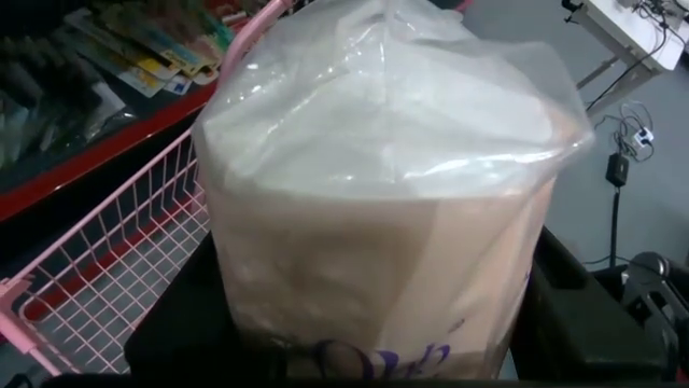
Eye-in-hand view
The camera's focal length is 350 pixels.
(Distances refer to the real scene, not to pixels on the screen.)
- What's the straight distance from point (573, 196) over to point (675, 212)? Answer in a sentence.
- I'd say 0.80 meters.
- Find the distance between point (538, 29) and the camera. Tell me briefly.
- About 2.17 meters.
- Check whether the distance from the camera to point (663, 249) is below 1 meter.
- no
- From where this photo was taken, how far away is point (630, 41)? Answer in a sentence.
- The depth is 1.10 meters.
